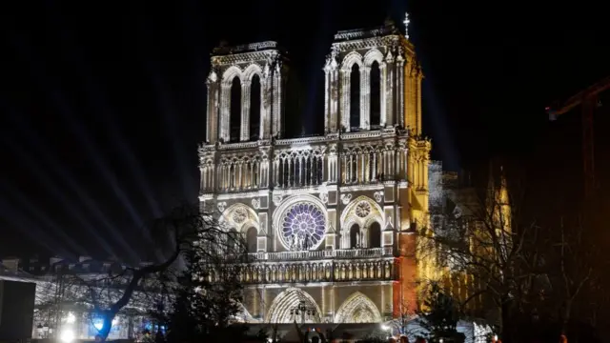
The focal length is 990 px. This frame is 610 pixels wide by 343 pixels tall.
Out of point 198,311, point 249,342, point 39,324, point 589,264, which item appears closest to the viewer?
point 249,342

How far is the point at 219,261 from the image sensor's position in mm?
39844

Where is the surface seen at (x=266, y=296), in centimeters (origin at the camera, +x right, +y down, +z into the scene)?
(-281, 911, 7206)

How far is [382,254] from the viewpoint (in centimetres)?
6862

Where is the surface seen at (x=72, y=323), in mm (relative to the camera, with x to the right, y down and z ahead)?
(-15106, 9895, 64500)

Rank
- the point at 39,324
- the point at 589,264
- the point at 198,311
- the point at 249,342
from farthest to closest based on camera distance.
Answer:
the point at 39,324 > the point at 589,264 > the point at 198,311 > the point at 249,342

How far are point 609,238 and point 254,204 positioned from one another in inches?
1162

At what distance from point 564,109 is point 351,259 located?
1842 cm

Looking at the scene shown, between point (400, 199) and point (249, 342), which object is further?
point (400, 199)

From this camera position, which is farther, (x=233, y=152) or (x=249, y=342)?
(x=233, y=152)

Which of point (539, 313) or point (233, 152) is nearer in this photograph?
point (539, 313)

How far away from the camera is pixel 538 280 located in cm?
6444

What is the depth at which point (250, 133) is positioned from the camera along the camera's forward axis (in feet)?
250

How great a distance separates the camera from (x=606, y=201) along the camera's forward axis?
54.6 metres

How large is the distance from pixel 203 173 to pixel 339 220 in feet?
39.0

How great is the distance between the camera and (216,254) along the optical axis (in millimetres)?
40000

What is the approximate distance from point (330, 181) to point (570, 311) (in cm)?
2777

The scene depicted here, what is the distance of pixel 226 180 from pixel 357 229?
11050 mm

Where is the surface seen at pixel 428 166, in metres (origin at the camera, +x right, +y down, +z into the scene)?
(9.67, -0.41, 77.62)

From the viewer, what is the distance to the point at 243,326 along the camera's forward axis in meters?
30.5

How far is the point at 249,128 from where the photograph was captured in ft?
249

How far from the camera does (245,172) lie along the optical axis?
7488 cm

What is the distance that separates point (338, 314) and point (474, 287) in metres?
10.6
